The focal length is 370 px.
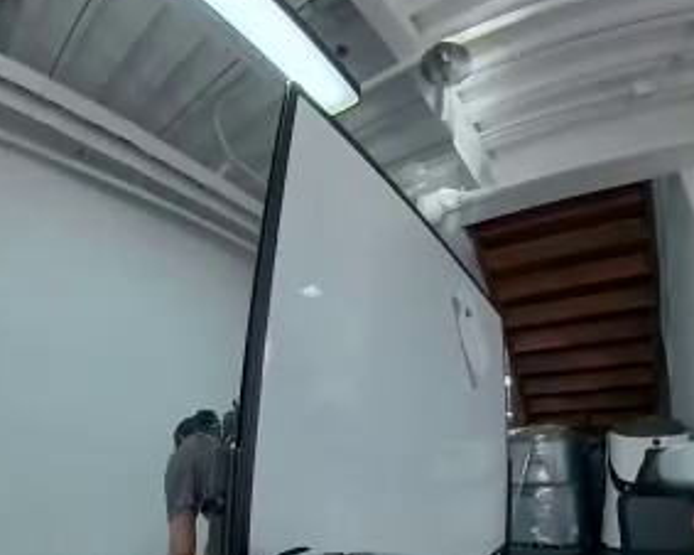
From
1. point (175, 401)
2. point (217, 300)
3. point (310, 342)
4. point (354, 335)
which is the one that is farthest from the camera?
point (217, 300)

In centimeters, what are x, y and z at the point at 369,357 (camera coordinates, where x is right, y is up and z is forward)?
(3.7, -13.1, 60.1)

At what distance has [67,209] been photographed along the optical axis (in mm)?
1858

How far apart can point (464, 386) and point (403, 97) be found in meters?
1.57

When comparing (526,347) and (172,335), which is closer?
(172,335)

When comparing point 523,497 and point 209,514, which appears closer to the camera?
point 209,514

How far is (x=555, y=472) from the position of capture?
2205 millimetres

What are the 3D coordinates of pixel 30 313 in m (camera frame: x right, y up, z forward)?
(-1.614, -0.107, 1.544)

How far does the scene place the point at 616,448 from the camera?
6.509 feet

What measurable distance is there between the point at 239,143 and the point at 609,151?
208.1 centimetres

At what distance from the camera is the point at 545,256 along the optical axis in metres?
2.35

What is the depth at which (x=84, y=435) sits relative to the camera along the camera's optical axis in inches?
60.48

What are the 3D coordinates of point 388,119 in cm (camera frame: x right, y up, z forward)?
(22.9, 88.1, 204.6)

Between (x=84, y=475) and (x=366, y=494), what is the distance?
1.79m

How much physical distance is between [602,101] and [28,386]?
3.25 metres

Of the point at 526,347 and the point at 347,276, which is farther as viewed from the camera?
the point at 526,347

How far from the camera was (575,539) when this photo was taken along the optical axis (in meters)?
1.91

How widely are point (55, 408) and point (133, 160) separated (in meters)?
1.40

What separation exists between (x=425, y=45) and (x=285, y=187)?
4.811ft

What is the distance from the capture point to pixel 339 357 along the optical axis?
53.5 centimetres

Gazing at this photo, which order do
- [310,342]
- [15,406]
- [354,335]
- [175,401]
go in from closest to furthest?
[310,342]
[354,335]
[15,406]
[175,401]

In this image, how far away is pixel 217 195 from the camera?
2.28 meters

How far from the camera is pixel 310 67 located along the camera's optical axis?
1.45 meters
